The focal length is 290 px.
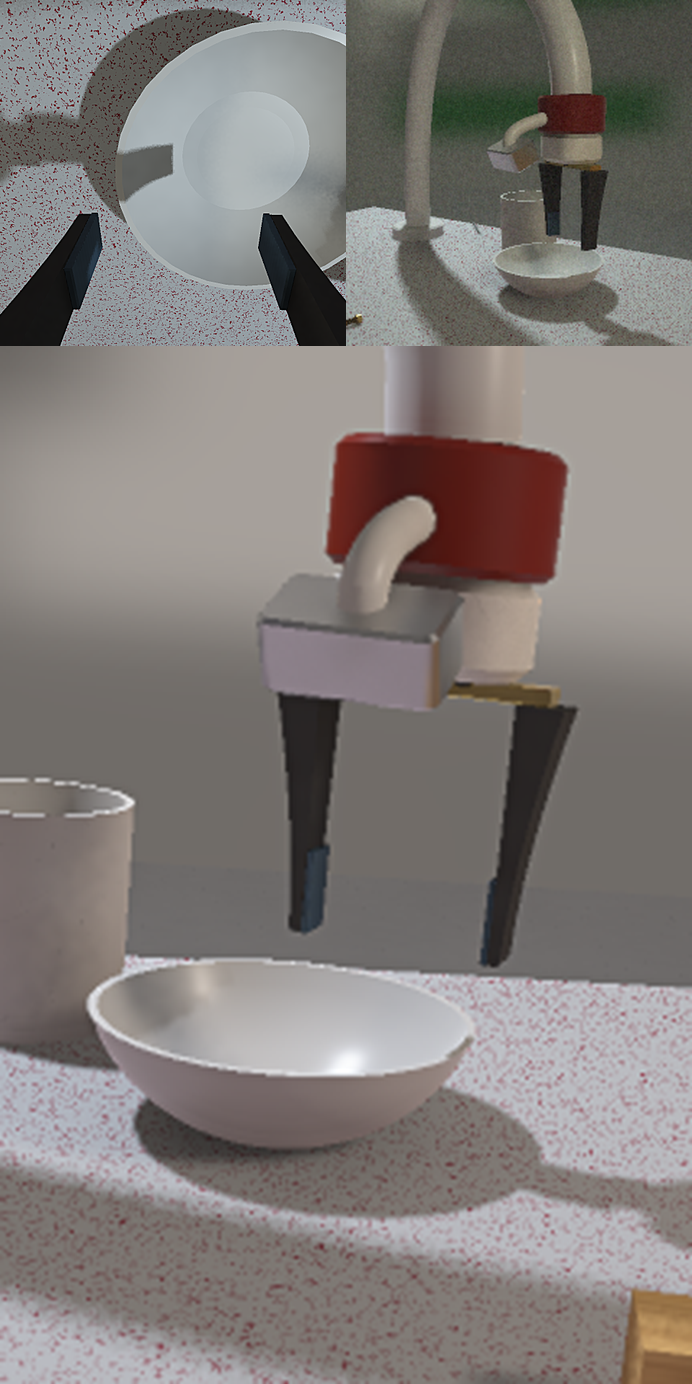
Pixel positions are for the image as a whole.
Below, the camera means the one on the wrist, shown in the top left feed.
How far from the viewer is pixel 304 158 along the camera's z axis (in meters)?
0.17

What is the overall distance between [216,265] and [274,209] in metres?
0.05

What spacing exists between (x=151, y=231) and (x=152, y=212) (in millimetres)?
10

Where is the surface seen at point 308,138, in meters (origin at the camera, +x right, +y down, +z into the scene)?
(0.075, -0.019, 0.160)

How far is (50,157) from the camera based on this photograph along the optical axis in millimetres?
172

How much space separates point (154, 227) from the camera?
0.514 feet

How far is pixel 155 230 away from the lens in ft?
0.51

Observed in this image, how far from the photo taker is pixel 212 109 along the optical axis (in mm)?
154

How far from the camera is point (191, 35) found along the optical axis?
0.14 m

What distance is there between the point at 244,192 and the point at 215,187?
18 millimetres

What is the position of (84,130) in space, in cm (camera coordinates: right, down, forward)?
(-4.9, -2.3, 16.4)

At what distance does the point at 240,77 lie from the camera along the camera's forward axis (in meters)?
0.14

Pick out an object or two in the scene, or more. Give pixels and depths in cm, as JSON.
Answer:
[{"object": "bowl", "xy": [262, 151], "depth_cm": 16.3}]

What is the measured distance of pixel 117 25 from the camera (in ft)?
0.47
